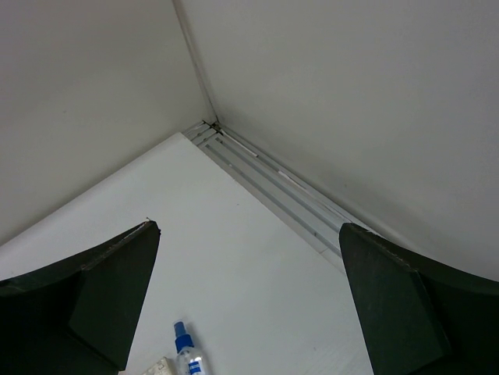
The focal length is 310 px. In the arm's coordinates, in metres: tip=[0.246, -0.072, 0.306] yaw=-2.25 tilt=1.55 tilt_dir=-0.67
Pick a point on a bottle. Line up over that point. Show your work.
Bottle: at (191, 361)
Where the gripper would land: (299, 359)
Gap right in the picture ≈ -0.135 m
Gap up in the picture ≈ -0.002 m
Picture right, in the arm's axes = (cos(yaw), sin(yaw)) = (cos(-2.25), sin(-2.25)) = (-0.628, -0.778)
Picture up, in the arm's axes = (-sin(yaw), cos(yaw)) = (0.778, -0.628)
Move = gap right * picture right + gap up * picture up = -0.135 * (-0.628, -0.778) + (-0.002) * (0.778, -0.628) = (0.083, 0.106) m
Target = tip + move = (0.246, -0.072) + (0.083, 0.106) = (0.329, 0.034) m
Distance to move = sqrt(0.083^2 + 0.106^2) = 0.135 m
Lined up already (within 0.02 m)? 0.135 >= 0.02, so no
